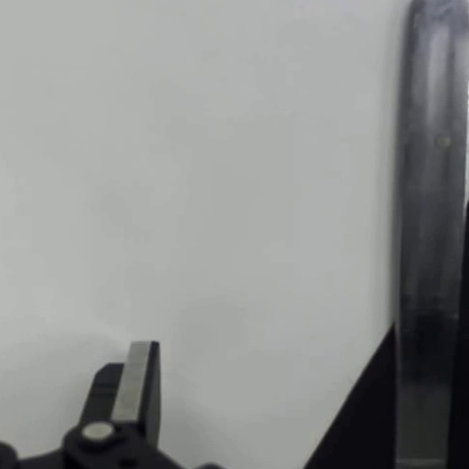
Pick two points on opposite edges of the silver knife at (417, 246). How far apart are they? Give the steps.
True size ≈ 1.7 cm
Edge pixels: (392, 245), (463, 248)
Size in the image = √((463 - 392)² + (248 - 245)²) = 71 px
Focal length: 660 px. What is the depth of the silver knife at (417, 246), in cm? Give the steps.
Distance = focal length × true size / size in the image = 660 × 1.7 / 71 = 15.8 cm
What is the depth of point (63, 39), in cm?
15.0
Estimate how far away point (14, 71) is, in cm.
15.1
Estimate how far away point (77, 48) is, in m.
0.150
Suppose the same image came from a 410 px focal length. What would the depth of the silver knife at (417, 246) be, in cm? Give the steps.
Distance = focal length × true size / size in the image = 410 × 1.7 / 71 = 9.8 cm
